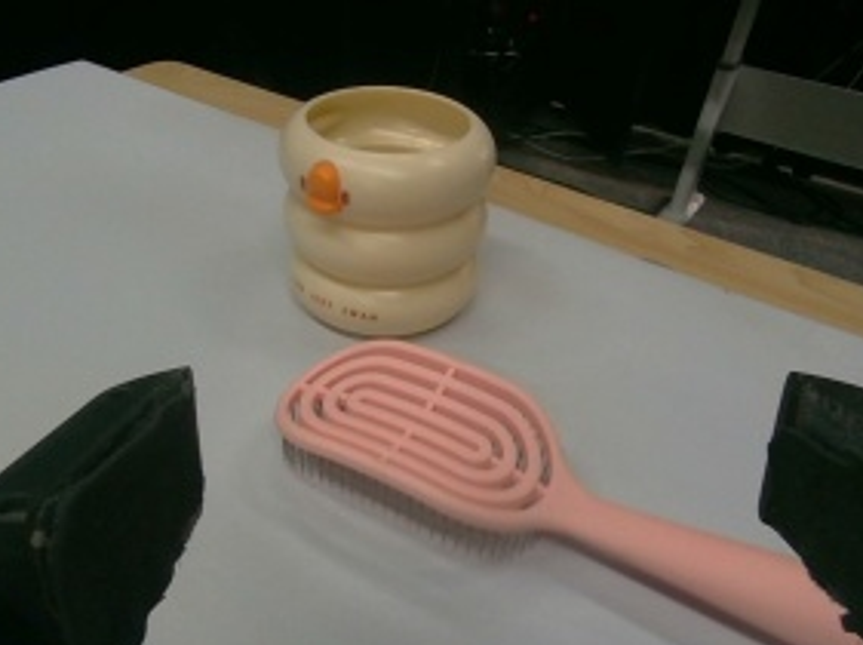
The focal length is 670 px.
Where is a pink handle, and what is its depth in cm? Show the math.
Location: (741, 578)
Edge pixels: (696, 599), (725, 538)
Size in the image = √((725 - 696)² + (599 - 538)²) = 68 px
True size ≈ 2.3 cm
Distance from the camera = focal length × true size / size in the image = 670 × 2.3 / 68 = 22.7 cm
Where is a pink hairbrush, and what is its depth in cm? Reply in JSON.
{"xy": [397, 416], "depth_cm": 26.2}
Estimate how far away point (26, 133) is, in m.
0.500
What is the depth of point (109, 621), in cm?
6.8
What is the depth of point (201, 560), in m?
0.246
